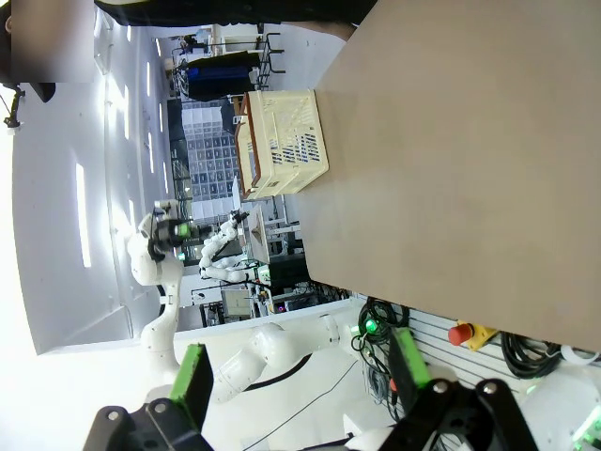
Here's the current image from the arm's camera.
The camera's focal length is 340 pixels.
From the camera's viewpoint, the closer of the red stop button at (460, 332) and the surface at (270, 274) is the red stop button at (460, 332).
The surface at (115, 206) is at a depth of 3.9 m.
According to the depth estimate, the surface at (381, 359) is 1.0 m from the camera.
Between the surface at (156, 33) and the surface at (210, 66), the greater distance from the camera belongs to the surface at (156, 33).
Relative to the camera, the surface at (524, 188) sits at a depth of 0.4 m.
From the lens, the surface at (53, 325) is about 2.3 m away.
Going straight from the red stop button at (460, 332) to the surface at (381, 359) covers 0.5 m.
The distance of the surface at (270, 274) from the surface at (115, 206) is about 2.3 m.
